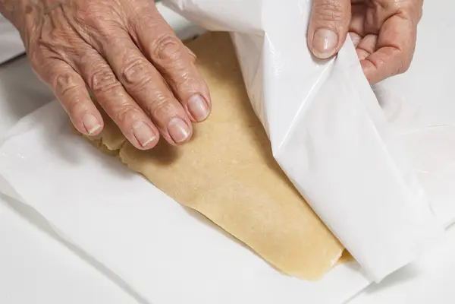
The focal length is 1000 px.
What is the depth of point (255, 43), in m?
0.664
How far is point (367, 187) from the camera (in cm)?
61.0
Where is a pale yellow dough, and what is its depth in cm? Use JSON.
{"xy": [234, 174], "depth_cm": 65.5}
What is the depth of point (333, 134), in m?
0.623
